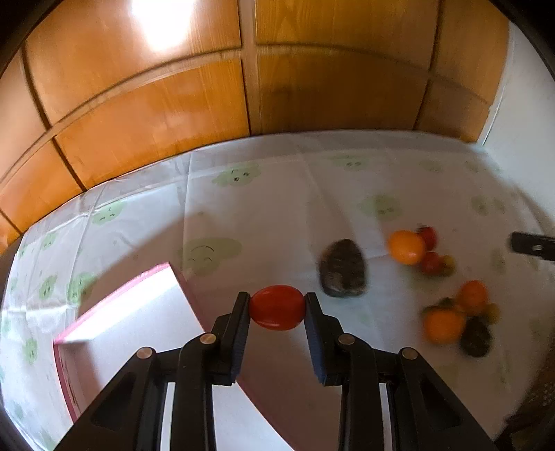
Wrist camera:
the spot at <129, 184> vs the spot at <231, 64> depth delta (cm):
4.9
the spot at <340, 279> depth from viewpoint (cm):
16.4
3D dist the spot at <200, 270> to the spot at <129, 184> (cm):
22.5
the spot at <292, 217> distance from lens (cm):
23.4
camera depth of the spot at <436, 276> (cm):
19.0
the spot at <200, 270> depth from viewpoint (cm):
19.7
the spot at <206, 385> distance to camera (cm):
5.0
